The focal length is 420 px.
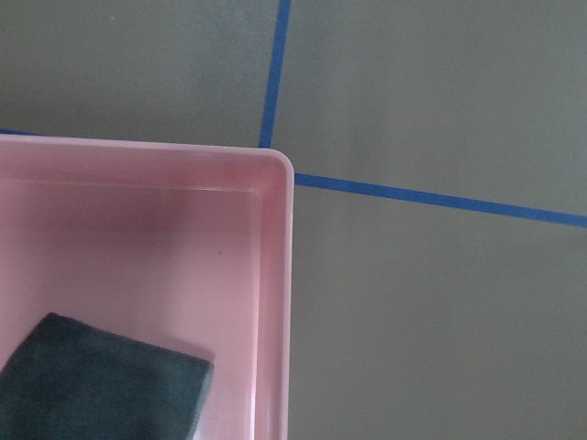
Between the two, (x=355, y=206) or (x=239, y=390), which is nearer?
(x=239, y=390)

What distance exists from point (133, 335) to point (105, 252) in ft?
0.22

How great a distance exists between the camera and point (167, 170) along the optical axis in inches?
11.46

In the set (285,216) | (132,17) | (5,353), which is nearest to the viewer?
(285,216)

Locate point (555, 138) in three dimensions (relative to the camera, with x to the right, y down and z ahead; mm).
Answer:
(244, -75, 396)

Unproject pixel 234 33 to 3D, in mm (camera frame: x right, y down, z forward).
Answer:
(-51, -156, 357)

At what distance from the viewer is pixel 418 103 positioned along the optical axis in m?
0.38

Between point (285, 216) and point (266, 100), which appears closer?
point (285, 216)

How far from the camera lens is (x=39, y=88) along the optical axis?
0.33m

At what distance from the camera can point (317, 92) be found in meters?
0.36

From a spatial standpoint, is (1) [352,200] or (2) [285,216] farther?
(1) [352,200]

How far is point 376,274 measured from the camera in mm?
360

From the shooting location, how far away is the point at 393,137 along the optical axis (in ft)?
1.22

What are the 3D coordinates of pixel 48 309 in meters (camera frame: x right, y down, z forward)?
(-0.185, 0.068, 0.317)

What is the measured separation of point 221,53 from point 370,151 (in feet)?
0.49

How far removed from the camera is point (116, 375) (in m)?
0.31

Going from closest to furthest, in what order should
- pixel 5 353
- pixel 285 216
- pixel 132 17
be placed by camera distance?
1. pixel 285 216
2. pixel 5 353
3. pixel 132 17

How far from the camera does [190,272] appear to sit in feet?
1.10

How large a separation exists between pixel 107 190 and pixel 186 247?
7.5 centimetres

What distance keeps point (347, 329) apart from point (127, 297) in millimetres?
177

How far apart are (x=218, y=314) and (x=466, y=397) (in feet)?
0.74

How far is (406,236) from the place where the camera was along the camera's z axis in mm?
367

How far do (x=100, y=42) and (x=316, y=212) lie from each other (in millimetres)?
222
